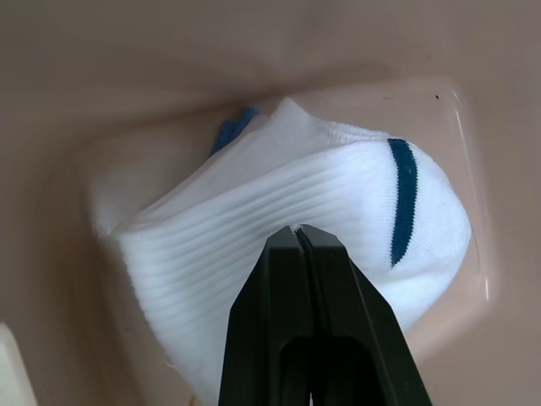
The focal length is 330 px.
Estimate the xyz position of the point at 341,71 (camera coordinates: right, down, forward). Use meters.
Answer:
(0.038, -0.067, 0.173)

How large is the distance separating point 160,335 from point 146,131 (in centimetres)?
8.0

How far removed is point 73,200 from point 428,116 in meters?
0.194

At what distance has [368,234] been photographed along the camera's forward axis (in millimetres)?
113

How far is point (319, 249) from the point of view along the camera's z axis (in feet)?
0.241

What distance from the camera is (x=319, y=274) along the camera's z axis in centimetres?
6.8

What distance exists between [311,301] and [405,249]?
65 mm

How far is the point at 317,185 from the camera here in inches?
4.36

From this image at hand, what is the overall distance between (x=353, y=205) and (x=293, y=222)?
2.2 centimetres

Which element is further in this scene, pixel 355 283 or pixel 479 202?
pixel 479 202

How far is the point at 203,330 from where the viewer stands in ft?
0.339

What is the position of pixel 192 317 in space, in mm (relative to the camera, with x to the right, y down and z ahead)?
(-24, 37, 104)

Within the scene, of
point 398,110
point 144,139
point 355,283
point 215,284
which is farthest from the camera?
point 398,110

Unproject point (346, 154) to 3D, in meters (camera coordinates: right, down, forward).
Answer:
(0.026, -0.016, 0.112)

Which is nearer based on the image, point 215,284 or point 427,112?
point 215,284

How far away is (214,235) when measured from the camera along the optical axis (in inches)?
4.09

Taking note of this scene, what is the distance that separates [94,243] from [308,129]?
0.095 m

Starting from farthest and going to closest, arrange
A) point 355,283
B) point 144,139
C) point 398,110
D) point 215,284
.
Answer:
point 398,110 → point 144,139 → point 215,284 → point 355,283

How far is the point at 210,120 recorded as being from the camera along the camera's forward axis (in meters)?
0.145

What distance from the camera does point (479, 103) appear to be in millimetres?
196

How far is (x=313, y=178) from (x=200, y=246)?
43 mm

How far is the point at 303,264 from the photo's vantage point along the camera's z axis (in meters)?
0.072
